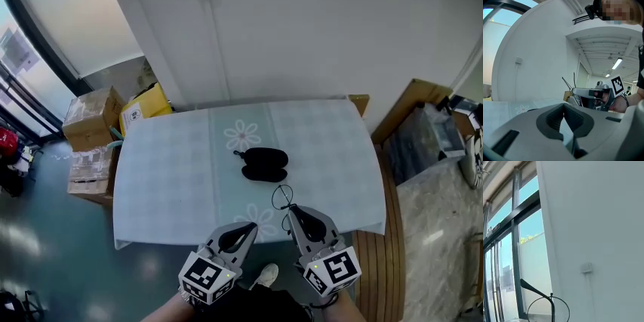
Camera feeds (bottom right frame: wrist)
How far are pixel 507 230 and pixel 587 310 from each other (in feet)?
6.95

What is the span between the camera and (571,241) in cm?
97.5

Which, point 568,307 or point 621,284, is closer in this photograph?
point 621,284

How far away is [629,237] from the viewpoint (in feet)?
2.43

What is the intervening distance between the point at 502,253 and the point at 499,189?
2266mm

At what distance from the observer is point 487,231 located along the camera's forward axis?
2.72 m

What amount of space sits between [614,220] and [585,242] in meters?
0.29

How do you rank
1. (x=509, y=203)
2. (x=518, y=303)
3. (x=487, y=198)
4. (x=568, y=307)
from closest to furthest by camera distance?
(x=568, y=307) < (x=518, y=303) < (x=509, y=203) < (x=487, y=198)

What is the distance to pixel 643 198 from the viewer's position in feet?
2.48

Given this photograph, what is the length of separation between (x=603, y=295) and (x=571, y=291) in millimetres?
266

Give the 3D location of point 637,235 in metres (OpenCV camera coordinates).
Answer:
(0.516, -0.070, 0.717)

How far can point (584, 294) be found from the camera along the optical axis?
0.78 m

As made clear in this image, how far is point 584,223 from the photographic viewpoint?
95.8 centimetres

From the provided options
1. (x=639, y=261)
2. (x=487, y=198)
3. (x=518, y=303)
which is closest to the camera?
(x=639, y=261)

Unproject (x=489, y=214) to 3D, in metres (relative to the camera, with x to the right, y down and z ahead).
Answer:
(-2.270, -0.989, 3.121)

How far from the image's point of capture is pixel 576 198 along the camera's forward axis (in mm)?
1076

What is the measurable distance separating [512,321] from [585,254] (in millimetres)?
1322

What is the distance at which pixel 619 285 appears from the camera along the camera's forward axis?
0.68m

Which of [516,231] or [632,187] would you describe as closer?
[632,187]

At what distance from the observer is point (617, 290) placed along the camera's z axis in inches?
26.44

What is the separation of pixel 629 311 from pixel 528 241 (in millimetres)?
1646

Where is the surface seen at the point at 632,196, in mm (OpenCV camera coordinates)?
(534, -382, 803)

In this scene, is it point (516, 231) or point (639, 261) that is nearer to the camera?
point (639, 261)
